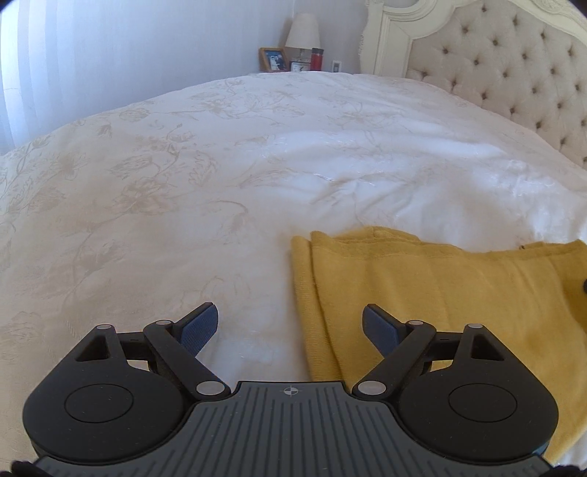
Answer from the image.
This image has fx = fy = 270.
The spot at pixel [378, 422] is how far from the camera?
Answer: I'd estimate 4.8 cm.
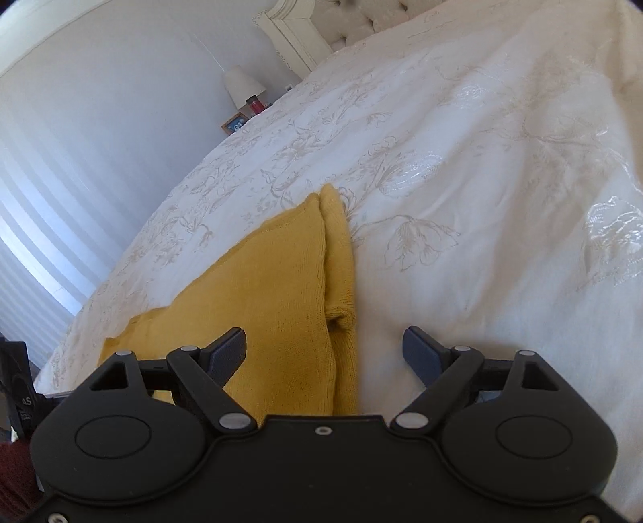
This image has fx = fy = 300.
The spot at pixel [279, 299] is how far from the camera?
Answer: I'd estimate 19.1 cm.
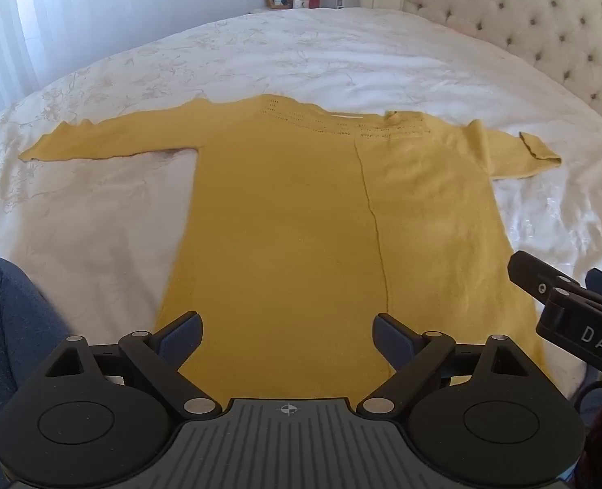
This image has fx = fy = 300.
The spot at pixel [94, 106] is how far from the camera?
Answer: I'd estimate 45.5 cm.
